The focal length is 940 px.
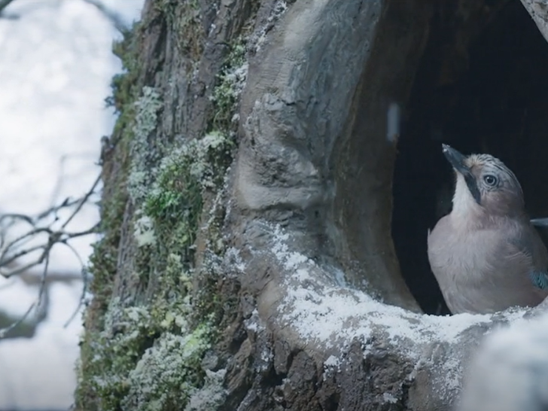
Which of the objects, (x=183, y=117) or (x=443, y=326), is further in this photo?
(x=183, y=117)

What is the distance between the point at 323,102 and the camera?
10.8 ft

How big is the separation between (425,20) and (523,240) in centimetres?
104

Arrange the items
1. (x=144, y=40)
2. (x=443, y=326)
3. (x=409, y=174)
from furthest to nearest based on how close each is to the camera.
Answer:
(x=409, y=174) → (x=144, y=40) → (x=443, y=326)

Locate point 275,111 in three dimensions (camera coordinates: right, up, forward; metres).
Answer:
(0.00, 0.31, 3.14)

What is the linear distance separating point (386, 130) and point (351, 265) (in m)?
0.83

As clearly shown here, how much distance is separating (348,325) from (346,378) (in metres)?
0.16

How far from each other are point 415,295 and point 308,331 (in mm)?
1819

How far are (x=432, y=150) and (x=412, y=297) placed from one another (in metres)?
0.95

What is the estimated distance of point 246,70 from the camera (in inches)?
128

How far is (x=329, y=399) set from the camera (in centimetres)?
275

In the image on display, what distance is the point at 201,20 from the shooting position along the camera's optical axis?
3.42 m

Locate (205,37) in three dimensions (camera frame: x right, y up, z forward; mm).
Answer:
(-248, 609, 3399)

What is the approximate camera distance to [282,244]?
10.1 feet

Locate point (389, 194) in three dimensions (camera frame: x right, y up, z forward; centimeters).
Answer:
(51, 5, 410)

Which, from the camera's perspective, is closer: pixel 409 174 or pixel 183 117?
pixel 183 117

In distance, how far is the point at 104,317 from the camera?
11.9ft

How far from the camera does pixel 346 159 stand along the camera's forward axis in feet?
12.2

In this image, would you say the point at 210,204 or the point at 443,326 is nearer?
the point at 443,326

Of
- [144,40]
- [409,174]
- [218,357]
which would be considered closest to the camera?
[218,357]

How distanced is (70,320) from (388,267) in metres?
1.36

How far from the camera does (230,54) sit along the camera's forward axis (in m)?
3.32

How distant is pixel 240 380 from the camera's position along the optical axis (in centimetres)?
301
